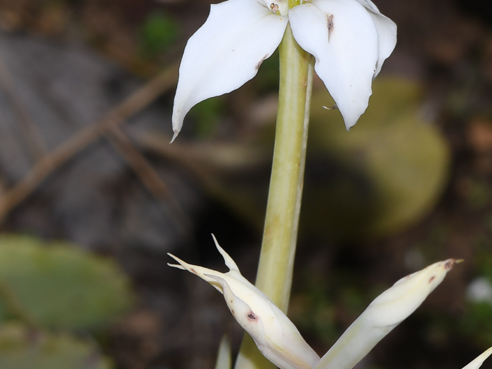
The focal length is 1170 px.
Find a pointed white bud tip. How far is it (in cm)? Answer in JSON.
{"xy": [259, 317], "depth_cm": 19.0}
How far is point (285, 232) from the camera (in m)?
0.207
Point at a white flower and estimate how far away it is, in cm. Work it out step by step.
Pixel: (311, 28)
Edges: (183, 56), (392, 21)
Size in pixels = √((392 - 183)² + (56 - 21)²) = 212 px
True size ≈ 3.5 cm
Depth = focal length · true size / size in pixels = 1170 · 3.5 / 212 = 19.3 cm
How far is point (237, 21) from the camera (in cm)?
19.6
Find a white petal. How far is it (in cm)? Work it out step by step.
Pixel: (226, 51)
Edges: (172, 123), (266, 5)
Size in pixels = √((266 - 172)² + (123 - 5)²) = 151 px
True size ≈ 2.5 cm
Depth = focal length · true size / size in pixels = 1170 · 2.5 / 151 = 19.4 cm
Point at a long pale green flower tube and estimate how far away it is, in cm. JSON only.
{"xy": [271, 267], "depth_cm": 20.8}
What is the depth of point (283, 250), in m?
0.208
